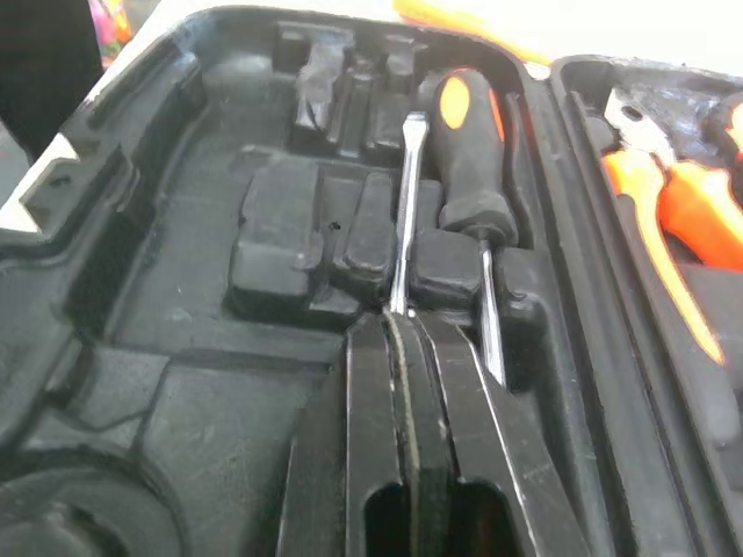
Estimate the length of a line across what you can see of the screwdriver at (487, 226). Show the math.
True size ≈ 1.9 cm
Opposite edges: (453, 231), (515, 223)
Size in pixels = √((515 - 453)² + (231 - 223)²) = 63 px
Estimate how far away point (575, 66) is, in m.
0.195
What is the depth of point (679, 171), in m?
0.161
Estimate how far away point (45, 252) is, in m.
0.107
